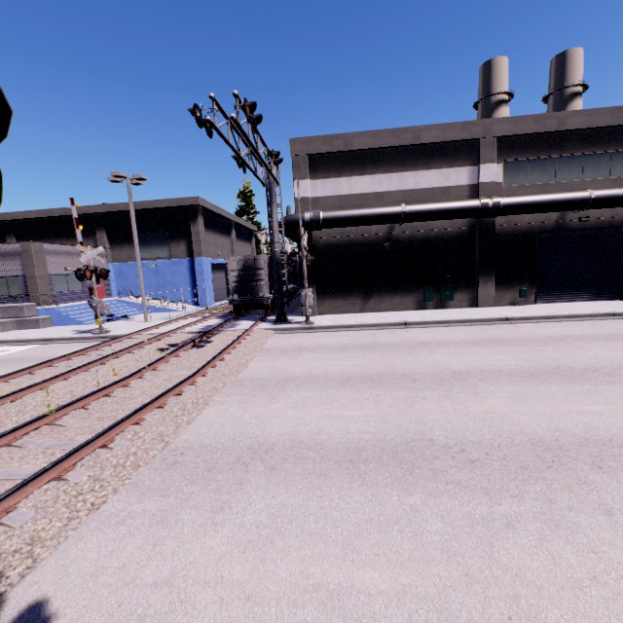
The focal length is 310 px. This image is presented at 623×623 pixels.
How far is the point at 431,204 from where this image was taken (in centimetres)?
1772

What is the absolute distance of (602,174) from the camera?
1816 cm

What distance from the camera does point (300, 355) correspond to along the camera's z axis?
1192 centimetres

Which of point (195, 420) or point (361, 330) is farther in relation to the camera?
point (361, 330)

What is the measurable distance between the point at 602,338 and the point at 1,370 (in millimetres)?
23447

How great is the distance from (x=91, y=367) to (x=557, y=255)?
81.9 ft

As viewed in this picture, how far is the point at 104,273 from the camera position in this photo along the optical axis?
60.8ft

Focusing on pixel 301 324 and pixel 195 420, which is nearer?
pixel 195 420

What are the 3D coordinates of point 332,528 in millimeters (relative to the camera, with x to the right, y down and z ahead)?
(262, 2708, 3895)

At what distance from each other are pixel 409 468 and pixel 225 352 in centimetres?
878

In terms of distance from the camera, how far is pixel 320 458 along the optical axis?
5.36 metres

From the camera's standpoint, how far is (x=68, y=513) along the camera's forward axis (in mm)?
4273

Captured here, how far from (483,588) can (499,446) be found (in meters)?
2.82

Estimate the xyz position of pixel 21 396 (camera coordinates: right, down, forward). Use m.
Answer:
(-8.18, 2.41, 8.80)

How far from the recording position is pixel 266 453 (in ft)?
18.4

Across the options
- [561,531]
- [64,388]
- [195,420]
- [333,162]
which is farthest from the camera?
[333,162]

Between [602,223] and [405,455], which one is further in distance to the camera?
[602,223]

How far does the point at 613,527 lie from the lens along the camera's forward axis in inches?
144

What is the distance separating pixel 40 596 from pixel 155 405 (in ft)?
14.4

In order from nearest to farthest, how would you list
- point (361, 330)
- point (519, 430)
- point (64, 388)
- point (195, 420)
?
point (519, 430)
point (195, 420)
point (64, 388)
point (361, 330)

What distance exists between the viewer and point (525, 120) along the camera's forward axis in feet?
58.2

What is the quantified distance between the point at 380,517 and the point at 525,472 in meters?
2.43

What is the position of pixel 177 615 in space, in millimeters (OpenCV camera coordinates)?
(-1285, 2920, 2990)
